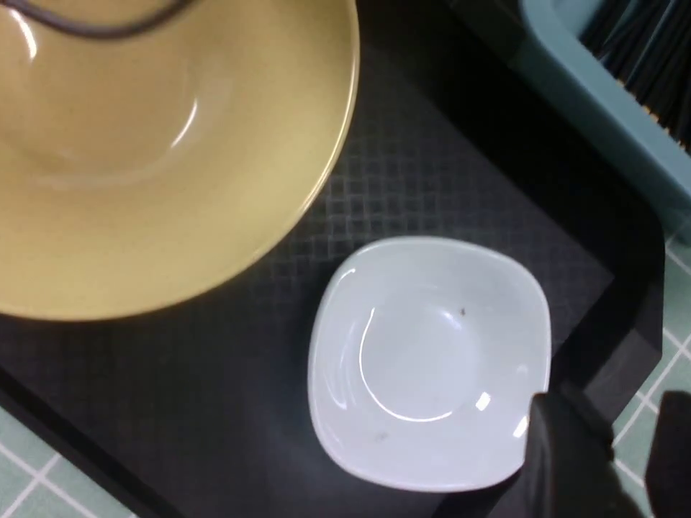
Prompt: Can you tell how far the white plate seen at 427,360 is from the camera? Reply in plain English.
Response: Looks like 35.9 centimeters.

Prompt: How far off is the black tray seen at 118,403 from whoever took this picture? Reply in plain English.
Response: It's 33.2 centimeters away.

Prompt: Is the breadth of the white plate seen at 427,360 smaller than 31 centimeters?
Response: yes

